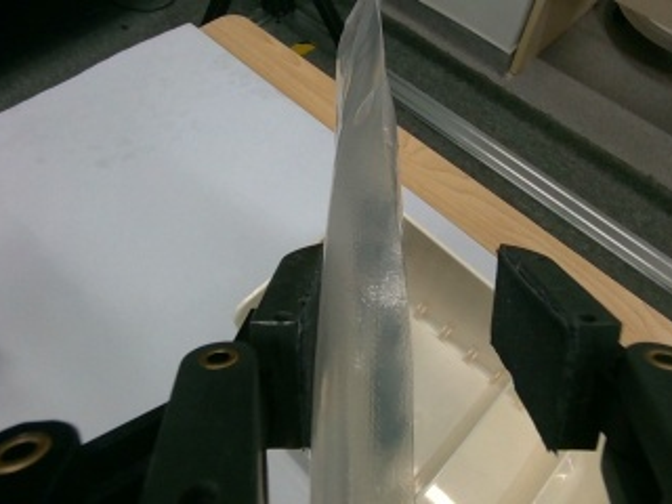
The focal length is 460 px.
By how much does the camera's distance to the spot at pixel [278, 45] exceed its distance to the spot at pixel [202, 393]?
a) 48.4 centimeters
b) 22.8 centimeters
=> a
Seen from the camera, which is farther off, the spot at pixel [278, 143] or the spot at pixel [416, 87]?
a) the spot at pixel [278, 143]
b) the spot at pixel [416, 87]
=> b
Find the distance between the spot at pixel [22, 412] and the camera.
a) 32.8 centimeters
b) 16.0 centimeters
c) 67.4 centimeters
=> a
